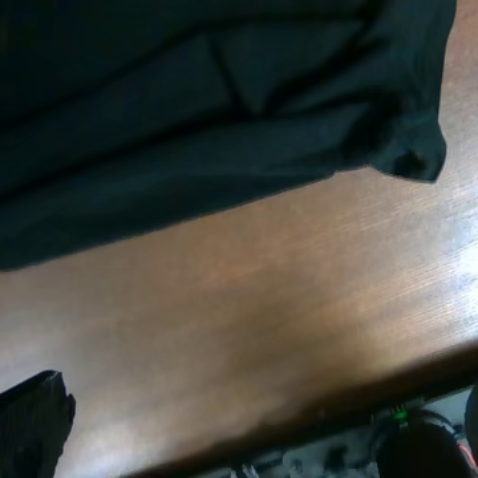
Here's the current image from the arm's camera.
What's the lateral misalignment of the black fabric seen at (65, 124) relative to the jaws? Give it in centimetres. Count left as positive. 14.2
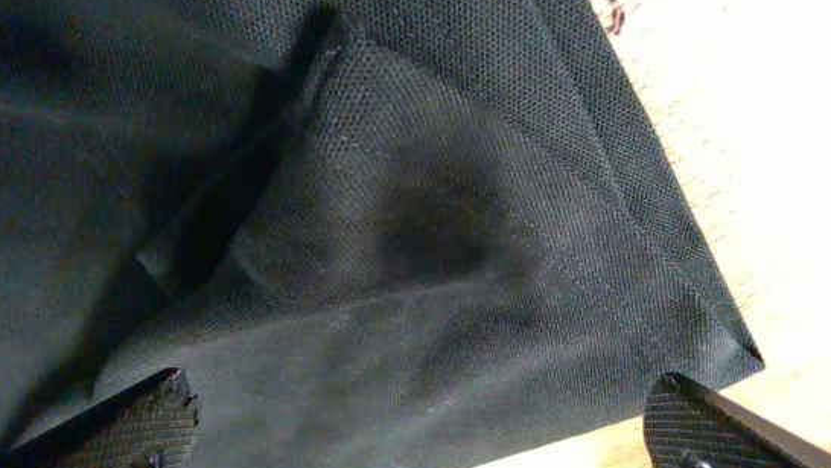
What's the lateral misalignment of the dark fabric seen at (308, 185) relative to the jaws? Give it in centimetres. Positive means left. 2.2
